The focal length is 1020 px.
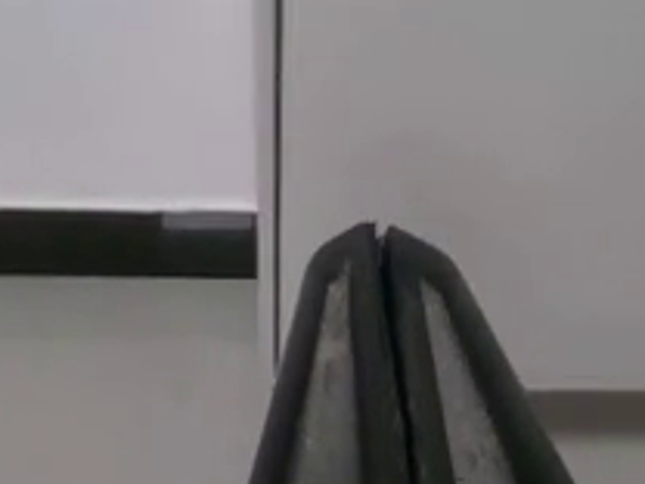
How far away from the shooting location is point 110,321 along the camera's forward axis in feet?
2.434

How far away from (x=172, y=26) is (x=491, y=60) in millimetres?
296

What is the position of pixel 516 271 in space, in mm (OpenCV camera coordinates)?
(97, 16, 519)

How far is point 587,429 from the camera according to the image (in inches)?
26.05

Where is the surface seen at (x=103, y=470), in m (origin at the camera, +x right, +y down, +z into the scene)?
(-0.146, 0.150, 0.649)

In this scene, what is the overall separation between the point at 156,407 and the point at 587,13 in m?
0.402

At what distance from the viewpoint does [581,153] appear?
0.474 metres

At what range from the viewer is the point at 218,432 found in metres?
0.676

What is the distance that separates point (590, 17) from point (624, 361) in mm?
217

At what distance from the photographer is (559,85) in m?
0.451

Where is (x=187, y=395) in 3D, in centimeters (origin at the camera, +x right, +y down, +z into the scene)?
(-9.7, 10.7, 69.5)

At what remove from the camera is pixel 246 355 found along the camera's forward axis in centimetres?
72.4

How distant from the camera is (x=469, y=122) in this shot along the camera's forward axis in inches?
18.17

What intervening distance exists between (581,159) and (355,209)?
0.108 metres

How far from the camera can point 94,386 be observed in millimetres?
699

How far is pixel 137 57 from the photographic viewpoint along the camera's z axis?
686 mm
